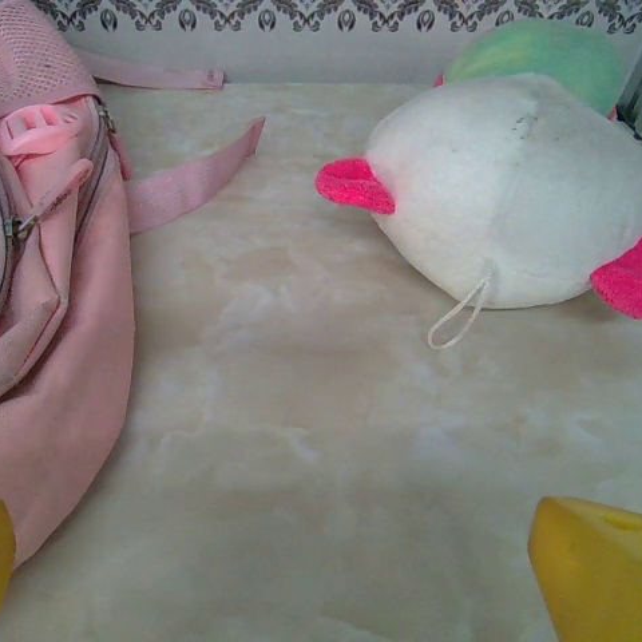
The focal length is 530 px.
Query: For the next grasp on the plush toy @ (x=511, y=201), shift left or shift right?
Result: right
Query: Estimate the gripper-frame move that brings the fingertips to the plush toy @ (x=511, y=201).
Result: 91 millimeters to the right, 29 millimeters up and 129 millimeters forward
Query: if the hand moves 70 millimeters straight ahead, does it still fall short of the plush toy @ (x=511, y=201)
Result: yep
